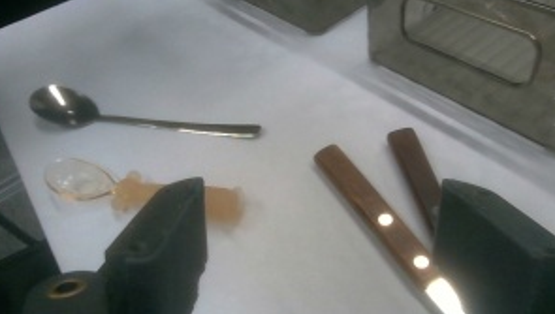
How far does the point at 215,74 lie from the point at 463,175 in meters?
0.196

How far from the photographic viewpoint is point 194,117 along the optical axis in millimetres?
292

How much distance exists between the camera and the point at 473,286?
8.3cm

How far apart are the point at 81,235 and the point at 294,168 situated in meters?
0.131

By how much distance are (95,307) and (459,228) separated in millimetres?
73

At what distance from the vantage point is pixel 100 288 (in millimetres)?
64

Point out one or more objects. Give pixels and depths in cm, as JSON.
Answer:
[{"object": "brown-handled knife", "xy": [384, 222], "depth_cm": 19.7}]

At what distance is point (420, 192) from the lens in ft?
0.677

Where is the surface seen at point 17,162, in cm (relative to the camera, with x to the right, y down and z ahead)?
(-18.5, 0.4, 29.2)

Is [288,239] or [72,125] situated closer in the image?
[288,239]

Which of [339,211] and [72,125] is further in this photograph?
[72,125]

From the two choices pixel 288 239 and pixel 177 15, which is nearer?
pixel 288 239

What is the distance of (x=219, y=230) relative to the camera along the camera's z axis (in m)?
0.223

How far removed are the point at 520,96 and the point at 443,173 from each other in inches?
2.22

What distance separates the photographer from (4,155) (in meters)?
1.324

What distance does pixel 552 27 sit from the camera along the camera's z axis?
18.3 cm

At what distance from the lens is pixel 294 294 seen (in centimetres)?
19.1

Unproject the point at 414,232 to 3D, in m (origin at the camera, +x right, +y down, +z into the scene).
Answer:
(0.069, 0.038, 0.202)
